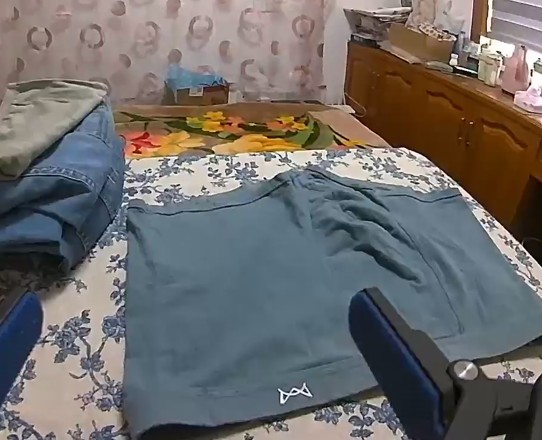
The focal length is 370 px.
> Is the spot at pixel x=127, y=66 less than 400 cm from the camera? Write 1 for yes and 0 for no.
1
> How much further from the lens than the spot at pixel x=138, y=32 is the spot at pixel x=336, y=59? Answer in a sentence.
The depth gap between the spot at pixel x=138, y=32 and the farther spot at pixel x=336, y=59 is 46 cm.
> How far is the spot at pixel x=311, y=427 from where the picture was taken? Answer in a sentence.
From where the picture was taken, the spot at pixel x=311, y=427 is about 22 cm away.
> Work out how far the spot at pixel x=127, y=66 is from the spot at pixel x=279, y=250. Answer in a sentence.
Between the spot at pixel x=127, y=66 and the spot at pixel x=279, y=250, the distance is 196 cm.
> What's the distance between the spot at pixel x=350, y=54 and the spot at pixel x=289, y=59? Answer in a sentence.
The actual distance between the spot at pixel x=350, y=54 and the spot at pixel x=289, y=59 is close to 44 cm.
